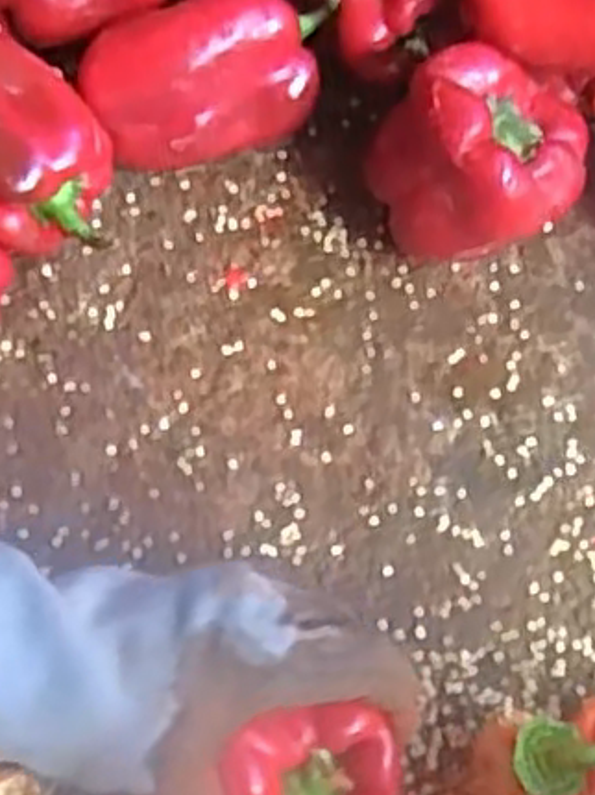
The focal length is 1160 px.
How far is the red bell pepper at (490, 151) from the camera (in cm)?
45.4
